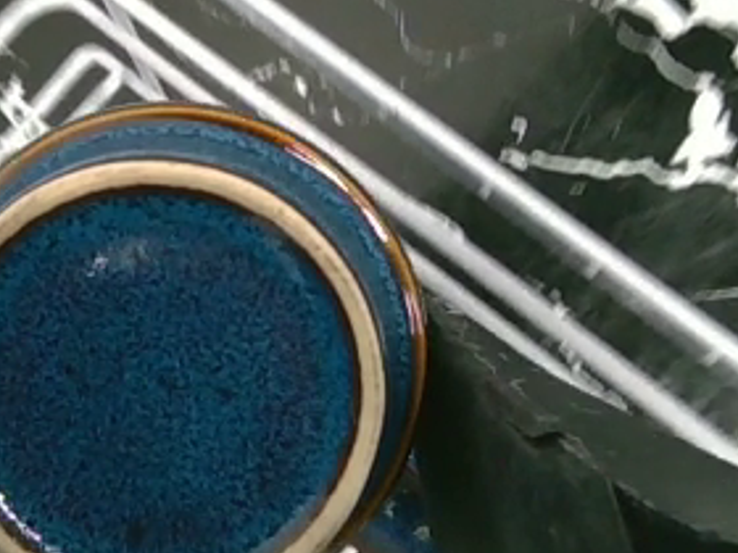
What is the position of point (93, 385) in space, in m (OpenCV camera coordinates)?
(-0.029, 0.012, 0.106)

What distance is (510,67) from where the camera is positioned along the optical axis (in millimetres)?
271

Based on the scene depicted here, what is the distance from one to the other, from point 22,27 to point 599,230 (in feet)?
0.563

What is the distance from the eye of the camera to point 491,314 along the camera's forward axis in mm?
260

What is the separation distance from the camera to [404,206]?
0.266m

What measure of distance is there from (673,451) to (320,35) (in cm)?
20.2

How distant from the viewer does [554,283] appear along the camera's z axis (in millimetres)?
260

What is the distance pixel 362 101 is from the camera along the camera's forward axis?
0.274m

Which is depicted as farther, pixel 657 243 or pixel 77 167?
pixel 657 243

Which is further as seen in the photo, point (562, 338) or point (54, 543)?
point (562, 338)

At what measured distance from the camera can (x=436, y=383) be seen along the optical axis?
13.3 centimetres

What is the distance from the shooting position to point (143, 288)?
0.345 ft

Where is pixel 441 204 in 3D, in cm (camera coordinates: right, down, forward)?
(1.8, -1.9, 26.7)

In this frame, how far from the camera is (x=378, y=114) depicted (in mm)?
273

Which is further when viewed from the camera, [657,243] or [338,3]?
[338,3]

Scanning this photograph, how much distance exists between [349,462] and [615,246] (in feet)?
0.541

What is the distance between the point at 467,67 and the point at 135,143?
177 mm

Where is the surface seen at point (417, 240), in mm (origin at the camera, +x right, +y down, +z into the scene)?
(12, -9, 265)

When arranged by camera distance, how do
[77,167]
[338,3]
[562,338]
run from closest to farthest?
1. [77,167]
2. [562,338]
3. [338,3]

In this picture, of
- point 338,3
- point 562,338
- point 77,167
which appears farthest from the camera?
point 338,3

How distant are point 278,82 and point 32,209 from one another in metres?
0.180

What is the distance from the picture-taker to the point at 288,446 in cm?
10.8

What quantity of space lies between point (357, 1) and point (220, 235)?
18.8cm
